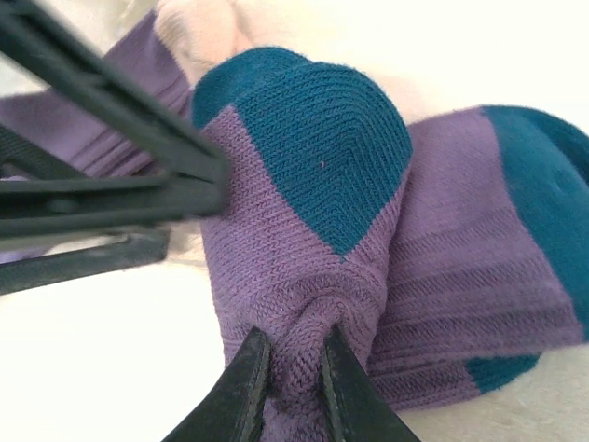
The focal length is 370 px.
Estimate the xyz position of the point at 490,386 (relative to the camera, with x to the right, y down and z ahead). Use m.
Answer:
(0.054, 0.045, 0.100)

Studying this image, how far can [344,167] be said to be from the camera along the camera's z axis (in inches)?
3.56

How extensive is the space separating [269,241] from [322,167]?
0.02m

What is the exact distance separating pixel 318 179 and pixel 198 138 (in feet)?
0.10

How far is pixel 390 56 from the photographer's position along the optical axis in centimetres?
14.4

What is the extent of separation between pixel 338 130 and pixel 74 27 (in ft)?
0.76

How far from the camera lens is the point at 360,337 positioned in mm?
88

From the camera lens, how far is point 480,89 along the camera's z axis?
12.8 centimetres

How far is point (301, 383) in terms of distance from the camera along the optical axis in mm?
71

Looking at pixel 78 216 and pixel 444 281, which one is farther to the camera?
pixel 444 281

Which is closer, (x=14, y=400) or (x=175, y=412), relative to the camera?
(x=175, y=412)

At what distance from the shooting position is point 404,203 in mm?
111

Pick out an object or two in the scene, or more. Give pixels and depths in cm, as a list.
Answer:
- rolled sock (303,212): 8.8 cm

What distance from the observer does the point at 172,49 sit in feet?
0.54

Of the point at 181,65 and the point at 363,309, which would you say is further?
the point at 181,65

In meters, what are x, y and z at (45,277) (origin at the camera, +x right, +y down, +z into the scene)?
(-0.076, 0.017, 0.111)

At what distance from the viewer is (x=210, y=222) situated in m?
0.09
